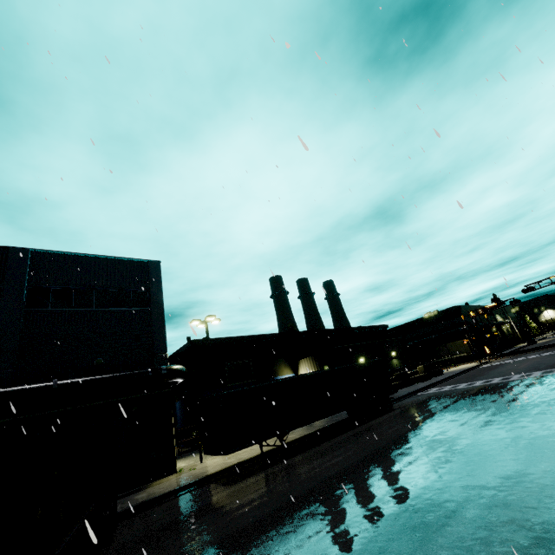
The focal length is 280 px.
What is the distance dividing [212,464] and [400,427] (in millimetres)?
11369

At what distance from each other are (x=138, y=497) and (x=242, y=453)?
20.9ft

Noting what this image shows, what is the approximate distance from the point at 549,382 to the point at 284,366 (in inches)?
1059

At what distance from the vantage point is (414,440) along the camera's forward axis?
40.7 ft

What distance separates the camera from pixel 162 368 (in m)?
18.1

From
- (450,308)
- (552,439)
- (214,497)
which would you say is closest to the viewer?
(552,439)

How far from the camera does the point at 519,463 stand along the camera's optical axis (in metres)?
7.82

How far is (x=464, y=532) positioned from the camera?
18.1 feet

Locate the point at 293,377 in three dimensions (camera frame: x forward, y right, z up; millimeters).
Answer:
(17344, 1003, -6260)

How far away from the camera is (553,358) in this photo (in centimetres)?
2883

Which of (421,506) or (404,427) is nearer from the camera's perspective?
(421,506)

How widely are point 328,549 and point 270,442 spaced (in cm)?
1480

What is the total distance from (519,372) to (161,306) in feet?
104

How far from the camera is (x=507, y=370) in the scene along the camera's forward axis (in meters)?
28.4

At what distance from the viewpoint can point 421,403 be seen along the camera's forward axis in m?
21.7

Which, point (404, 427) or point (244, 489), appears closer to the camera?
point (244, 489)

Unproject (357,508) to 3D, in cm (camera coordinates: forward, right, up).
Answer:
(756, 219, -630)

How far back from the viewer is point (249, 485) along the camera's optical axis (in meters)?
12.0

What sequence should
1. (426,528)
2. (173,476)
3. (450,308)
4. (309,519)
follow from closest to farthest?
1. (426,528)
2. (309,519)
3. (173,476)
4. (450,308)

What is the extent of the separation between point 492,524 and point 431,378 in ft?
120

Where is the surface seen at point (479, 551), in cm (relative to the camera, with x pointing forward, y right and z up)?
(492, 359, -485)

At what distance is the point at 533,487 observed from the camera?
6.45 metres
